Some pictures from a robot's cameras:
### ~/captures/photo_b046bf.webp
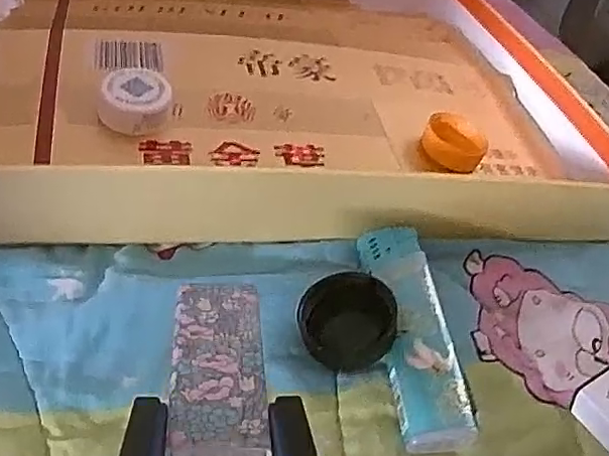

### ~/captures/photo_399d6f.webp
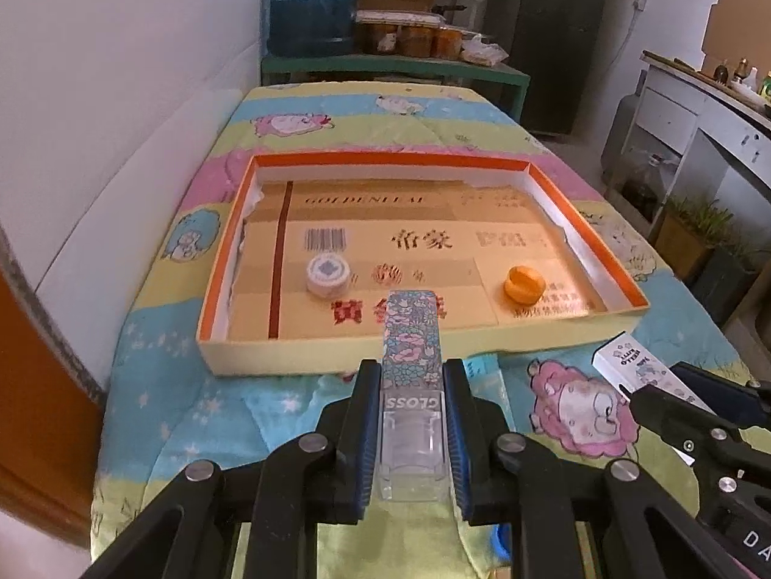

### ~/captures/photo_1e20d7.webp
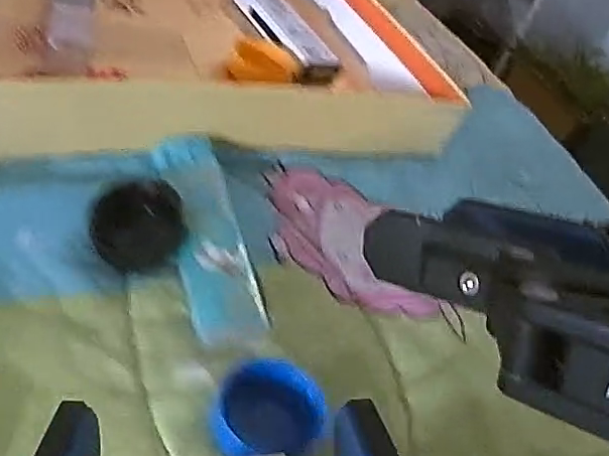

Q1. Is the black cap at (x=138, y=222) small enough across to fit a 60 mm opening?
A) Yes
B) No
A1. A) Yes

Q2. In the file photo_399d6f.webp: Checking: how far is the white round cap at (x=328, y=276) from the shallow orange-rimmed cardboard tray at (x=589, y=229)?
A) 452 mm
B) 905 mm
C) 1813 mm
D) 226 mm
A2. D) 226 mm

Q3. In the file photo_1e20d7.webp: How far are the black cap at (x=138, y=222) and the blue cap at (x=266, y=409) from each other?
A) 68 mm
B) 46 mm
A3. A) 68 mm

